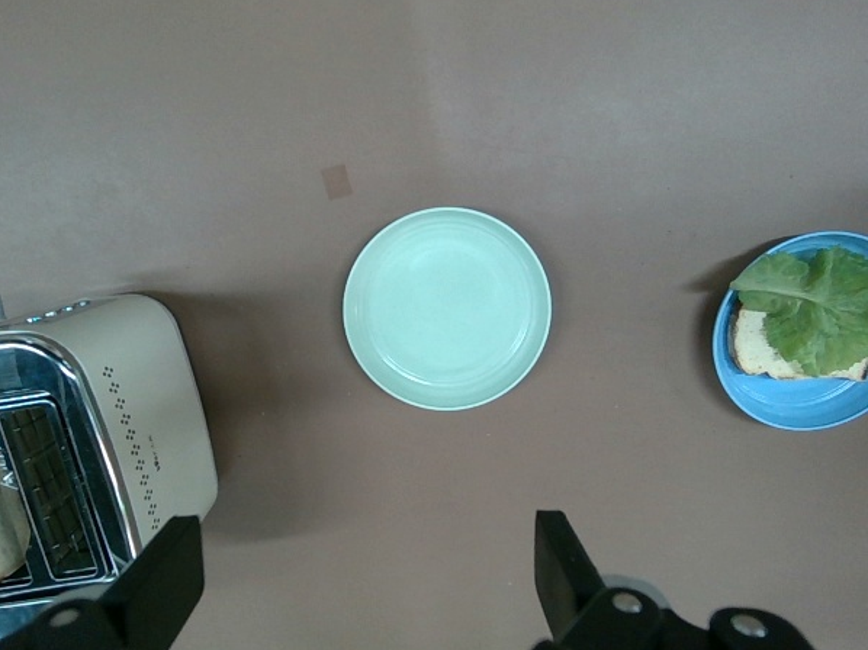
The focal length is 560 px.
Relative to the TCP, is the toaster at pixel [142, 406] off to the right? Write 1 for yes and 0 for no.
=> 0
How far ahead of your fingertips is the toaster at pixel [142, 406], counting only the way the gripper faces? A rough figure will do.
=> Approx. 30 cm
